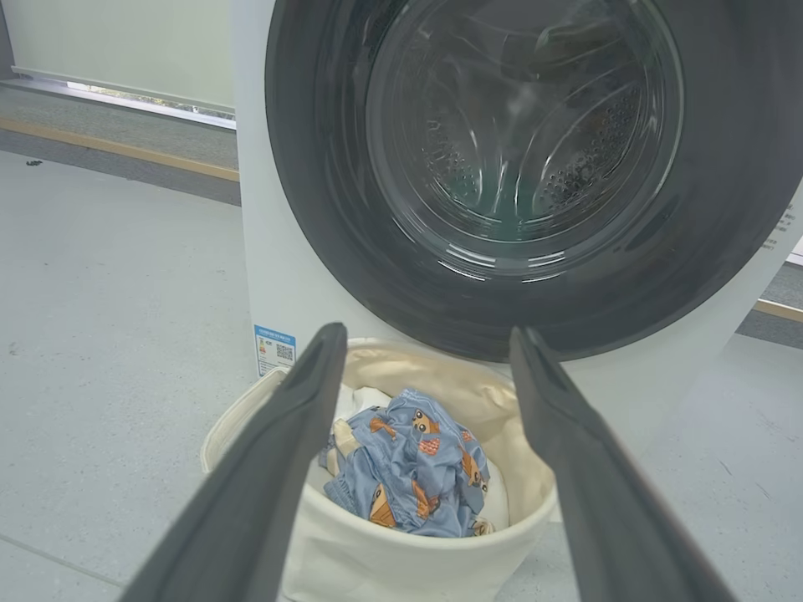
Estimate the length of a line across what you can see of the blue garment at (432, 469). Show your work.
Actual span ~ 13.7 cm
Opposite edges: (357, 443), (485, 489)
Span in pixels = sqrt((485 - 357)**2 + (489 - 443)**2) = 136 px
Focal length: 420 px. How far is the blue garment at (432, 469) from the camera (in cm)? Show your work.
Depth = focal length * actual span / span in pixels = 420 * 13.7 / 136 = 42.3 cm
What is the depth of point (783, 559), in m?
0.59
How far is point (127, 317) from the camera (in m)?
0.80
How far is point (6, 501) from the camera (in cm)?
48.2
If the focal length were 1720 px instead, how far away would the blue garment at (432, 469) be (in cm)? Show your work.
Depth = focal length * actual span / span in pixels = 1720 * 13.7 / 136 = 173.3 cm
